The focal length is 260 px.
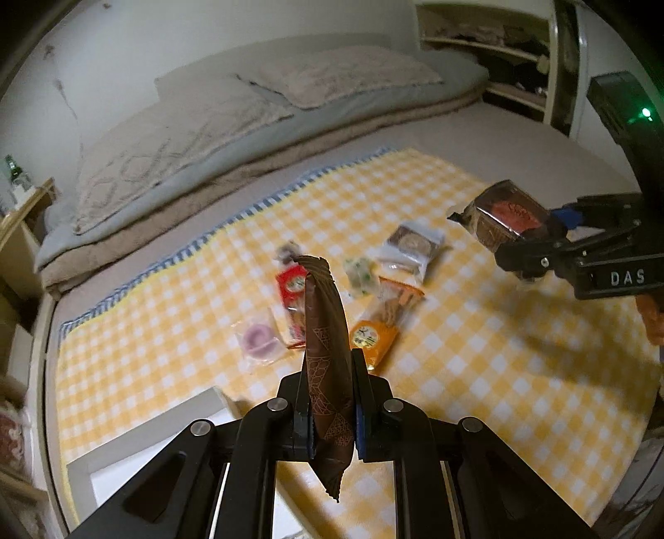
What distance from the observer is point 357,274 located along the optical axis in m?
0.281

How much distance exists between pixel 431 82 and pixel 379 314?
842 millimetres

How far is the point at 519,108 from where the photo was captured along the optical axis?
0.753m

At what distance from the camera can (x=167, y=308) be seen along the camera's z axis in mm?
290

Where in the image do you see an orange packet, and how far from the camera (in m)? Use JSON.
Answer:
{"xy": [380, 328], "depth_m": 0.237}

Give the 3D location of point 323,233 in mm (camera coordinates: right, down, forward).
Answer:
(-14, -71, 327)

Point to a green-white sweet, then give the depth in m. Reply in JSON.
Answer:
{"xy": [361, 274], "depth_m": 0.280}

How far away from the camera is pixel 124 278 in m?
0.367

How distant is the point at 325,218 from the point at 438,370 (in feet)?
0.790

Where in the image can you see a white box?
(125, 452)

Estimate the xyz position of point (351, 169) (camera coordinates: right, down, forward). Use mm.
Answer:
(29, -206, 412)

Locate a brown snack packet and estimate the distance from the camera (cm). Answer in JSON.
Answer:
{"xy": [326, 332], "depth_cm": 7.6}

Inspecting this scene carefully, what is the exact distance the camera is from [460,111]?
0.703 metres

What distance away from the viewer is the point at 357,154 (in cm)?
51.3

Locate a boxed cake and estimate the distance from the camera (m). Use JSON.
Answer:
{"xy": [411, 247], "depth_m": 0.292}

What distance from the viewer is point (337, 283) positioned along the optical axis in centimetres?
27.6

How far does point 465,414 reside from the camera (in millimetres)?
175

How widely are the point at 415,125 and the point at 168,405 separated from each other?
2.665ft

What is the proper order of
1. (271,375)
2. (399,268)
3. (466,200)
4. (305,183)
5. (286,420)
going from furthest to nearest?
(305,183) > (466,200) > (399,268) > (271,375) > (286,420)

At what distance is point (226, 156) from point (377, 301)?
0.432 metres

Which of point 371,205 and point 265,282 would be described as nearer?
point 265,282

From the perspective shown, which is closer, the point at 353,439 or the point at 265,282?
the point at 353,439

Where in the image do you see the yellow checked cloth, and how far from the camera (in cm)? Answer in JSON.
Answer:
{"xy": [457, 373], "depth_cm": 19.9}
